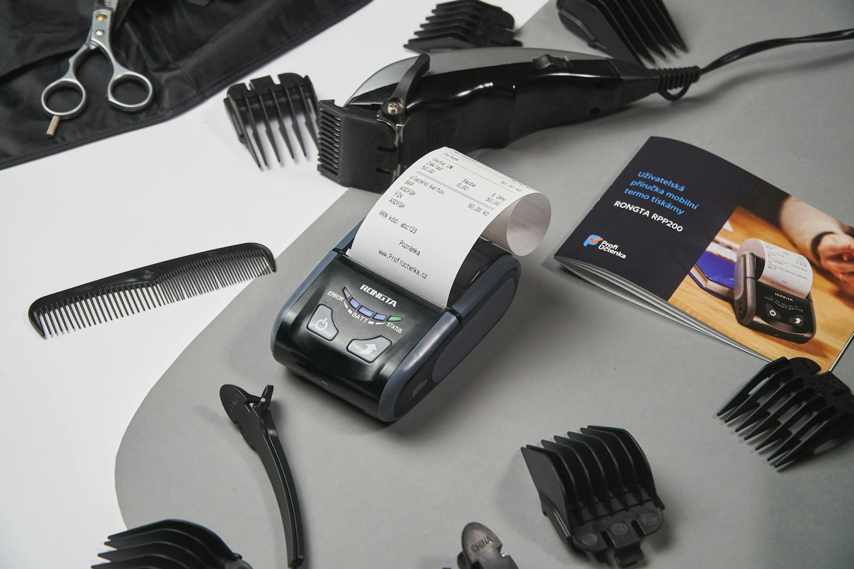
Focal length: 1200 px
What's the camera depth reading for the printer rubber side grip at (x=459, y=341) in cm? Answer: 54.8 centimetres
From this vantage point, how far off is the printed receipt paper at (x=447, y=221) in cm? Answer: 53.4 centimetres
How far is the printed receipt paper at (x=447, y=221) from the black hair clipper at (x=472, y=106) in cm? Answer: 11.5 centimetres
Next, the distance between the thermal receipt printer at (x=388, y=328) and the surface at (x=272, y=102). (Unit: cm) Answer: 19.1 centimetres
